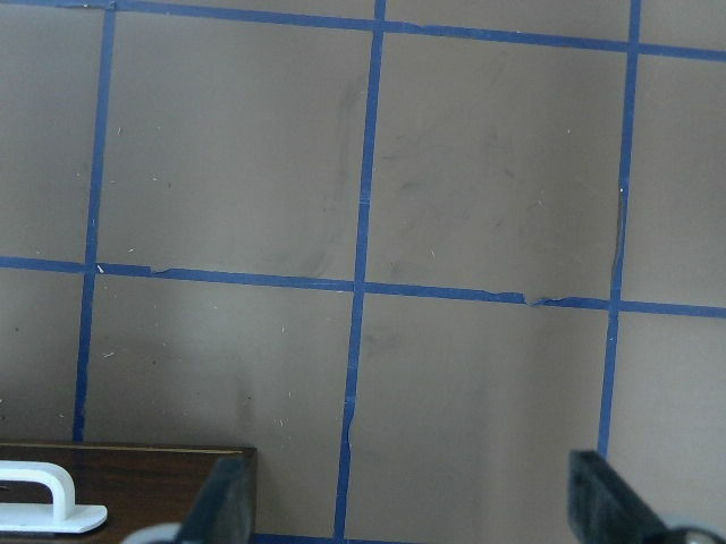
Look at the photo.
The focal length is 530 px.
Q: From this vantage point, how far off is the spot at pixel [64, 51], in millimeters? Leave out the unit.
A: 471
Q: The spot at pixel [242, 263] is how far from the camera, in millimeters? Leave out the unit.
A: 480
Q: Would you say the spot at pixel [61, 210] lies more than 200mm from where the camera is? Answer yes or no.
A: yes
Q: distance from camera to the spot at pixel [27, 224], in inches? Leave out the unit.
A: 18.7
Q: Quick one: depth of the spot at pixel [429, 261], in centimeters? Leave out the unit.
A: 48.4
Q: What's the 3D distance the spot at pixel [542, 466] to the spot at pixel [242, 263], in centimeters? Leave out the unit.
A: 33.6
